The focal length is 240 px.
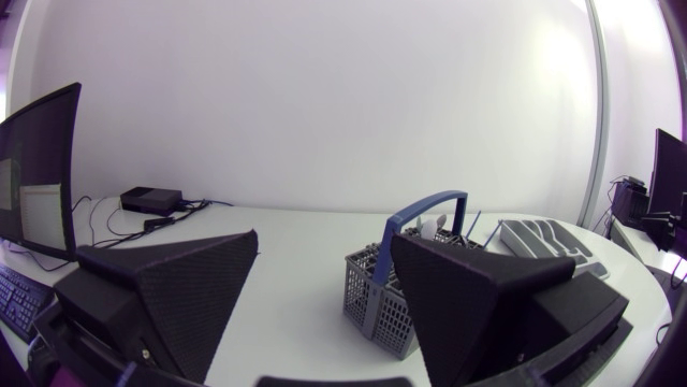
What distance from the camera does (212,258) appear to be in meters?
0.07

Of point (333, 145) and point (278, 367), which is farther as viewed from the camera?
point (333, 145)

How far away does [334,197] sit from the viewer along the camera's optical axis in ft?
2.64

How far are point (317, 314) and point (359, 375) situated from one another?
0.14 metres

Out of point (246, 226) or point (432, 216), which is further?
point (432, 216)

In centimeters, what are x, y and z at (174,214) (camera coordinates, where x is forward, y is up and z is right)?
(67.8, -12.9, -52.8)

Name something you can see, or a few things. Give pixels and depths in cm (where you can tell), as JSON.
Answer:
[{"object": "organizer", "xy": [542, 237]}, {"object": "basket", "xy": [369, 296], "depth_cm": 29.6}]

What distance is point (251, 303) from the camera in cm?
37.4

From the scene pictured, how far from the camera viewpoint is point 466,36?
0.66 m

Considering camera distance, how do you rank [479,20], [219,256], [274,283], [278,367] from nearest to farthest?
1. [219,256]
2. [278,367]
3. [274,283]
4. [479,20]

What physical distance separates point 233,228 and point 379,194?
0.48 m

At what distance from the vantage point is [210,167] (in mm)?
768

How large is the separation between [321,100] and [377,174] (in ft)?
0.97

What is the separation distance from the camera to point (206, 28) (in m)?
0.64

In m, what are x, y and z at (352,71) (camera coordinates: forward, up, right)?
(0.701, 0.320, 0.059)

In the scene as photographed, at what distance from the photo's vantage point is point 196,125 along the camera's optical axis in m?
0.73

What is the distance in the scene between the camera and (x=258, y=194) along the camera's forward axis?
79.6cm

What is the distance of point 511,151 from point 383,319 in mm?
857
